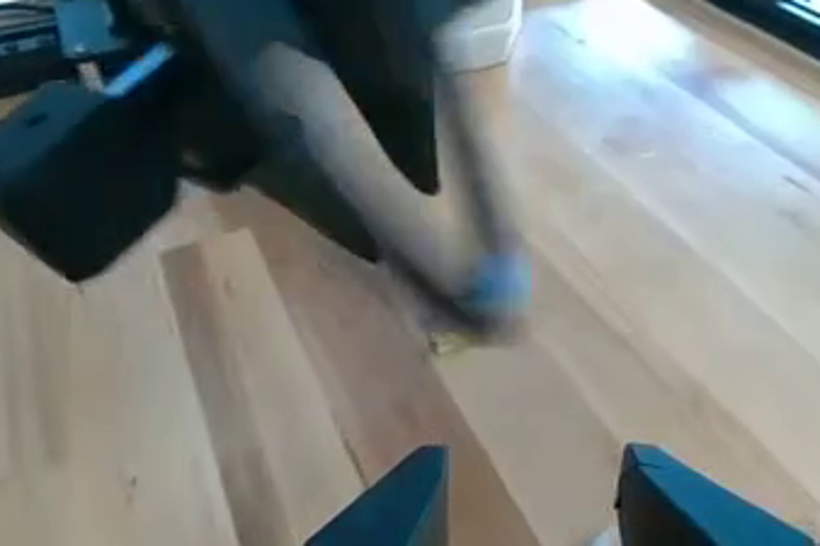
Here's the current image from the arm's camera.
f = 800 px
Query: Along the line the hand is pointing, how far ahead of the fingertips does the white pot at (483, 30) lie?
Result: roughly 16.8 inches
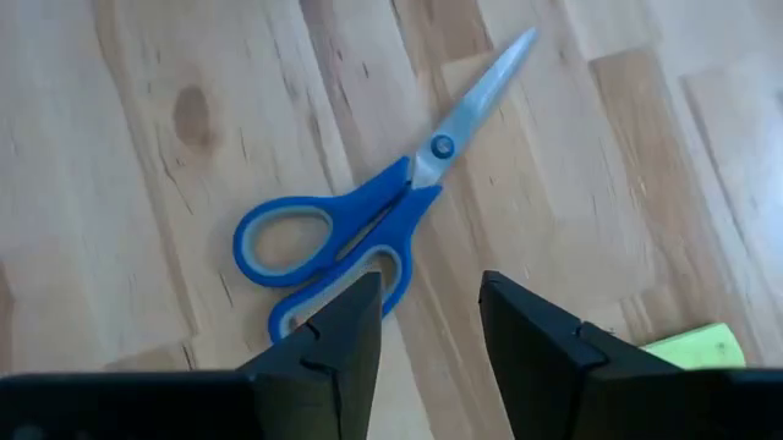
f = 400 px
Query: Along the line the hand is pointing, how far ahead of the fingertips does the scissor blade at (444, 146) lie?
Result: roughly 3.6 inches
